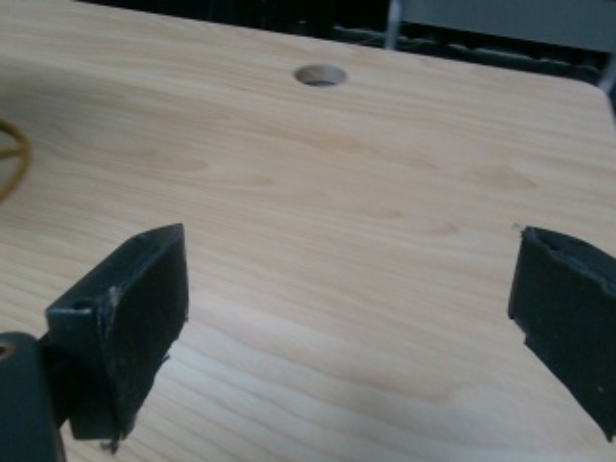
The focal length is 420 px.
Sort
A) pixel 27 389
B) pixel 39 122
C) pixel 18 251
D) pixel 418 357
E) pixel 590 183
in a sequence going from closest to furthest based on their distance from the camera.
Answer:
pixel 27 389 → pixel 418 357 → pixel 18 251 → pixel 590 183 → pixel 39 122

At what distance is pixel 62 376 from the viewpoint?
2.47 inches

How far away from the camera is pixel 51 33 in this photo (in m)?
0.459

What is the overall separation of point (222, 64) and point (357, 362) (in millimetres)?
330

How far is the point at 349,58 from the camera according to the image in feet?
1.380

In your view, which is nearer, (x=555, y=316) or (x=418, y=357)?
(x=555, y=316)

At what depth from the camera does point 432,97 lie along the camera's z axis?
36.4 centimetres

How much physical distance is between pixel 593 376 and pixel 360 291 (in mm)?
142

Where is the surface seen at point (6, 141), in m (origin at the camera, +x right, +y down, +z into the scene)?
(-0.222, -0.066, 0.306)

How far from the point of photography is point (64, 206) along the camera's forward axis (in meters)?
0.255

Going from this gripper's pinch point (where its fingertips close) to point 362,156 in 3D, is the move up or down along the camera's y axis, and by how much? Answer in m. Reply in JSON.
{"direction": "up", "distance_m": 0.059}

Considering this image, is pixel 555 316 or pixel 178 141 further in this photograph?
pixel 178 141

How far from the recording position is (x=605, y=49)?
1.379 metres

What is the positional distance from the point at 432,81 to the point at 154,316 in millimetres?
372

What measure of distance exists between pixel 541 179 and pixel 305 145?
16.4 cm

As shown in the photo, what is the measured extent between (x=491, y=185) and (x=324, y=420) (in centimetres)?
19.0

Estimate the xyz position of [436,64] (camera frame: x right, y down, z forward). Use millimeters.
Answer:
(127, -165, 412)

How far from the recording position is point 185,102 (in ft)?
1.151

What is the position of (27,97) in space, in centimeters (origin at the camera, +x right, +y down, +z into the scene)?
(-23.9, -11.4, 35.4)

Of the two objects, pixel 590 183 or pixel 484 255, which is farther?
pixel 590 183

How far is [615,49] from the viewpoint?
1.362 m

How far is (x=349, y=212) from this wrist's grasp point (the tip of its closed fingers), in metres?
0.144

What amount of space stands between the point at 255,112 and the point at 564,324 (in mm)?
300

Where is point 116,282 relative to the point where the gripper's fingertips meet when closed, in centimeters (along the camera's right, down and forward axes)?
(-4.0, 0.2, -4.4)

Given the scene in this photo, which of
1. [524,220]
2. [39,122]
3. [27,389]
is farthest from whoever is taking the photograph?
[39,122]

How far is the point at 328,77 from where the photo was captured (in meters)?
0.389

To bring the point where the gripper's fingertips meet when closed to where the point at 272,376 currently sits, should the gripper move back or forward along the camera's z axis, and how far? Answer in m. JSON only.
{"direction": "forward", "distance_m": 0.067}
